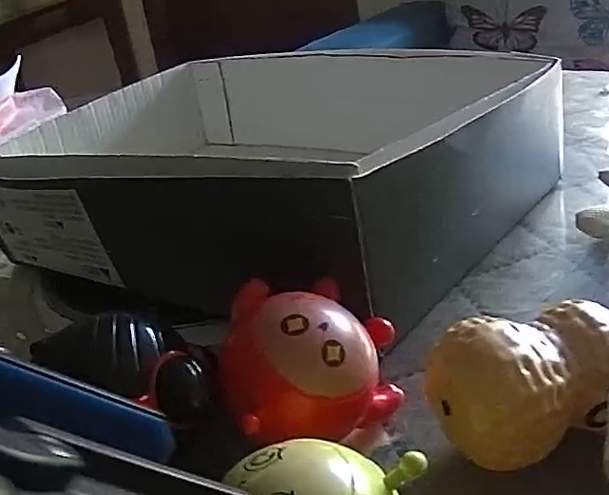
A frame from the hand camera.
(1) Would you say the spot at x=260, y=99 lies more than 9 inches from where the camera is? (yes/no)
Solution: Yes
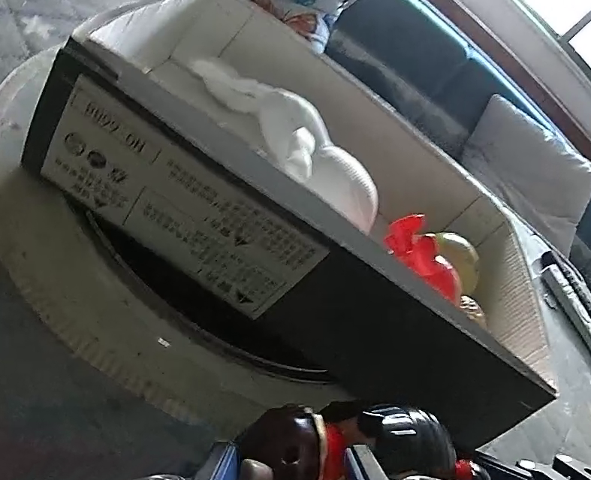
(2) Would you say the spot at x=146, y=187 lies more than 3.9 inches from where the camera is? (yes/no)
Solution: Yes
